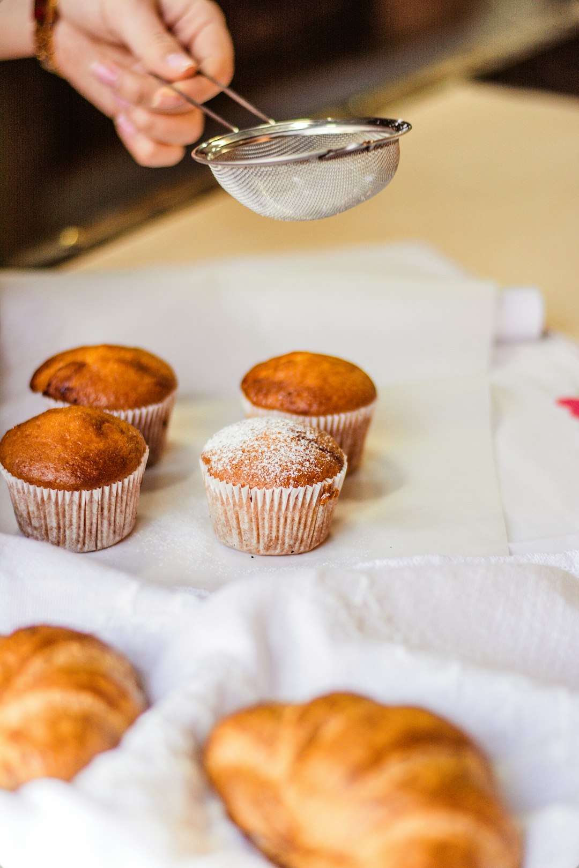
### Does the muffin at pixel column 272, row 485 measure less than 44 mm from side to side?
Nope

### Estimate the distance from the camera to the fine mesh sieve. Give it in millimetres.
619 mm

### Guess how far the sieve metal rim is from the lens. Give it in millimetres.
660 mm

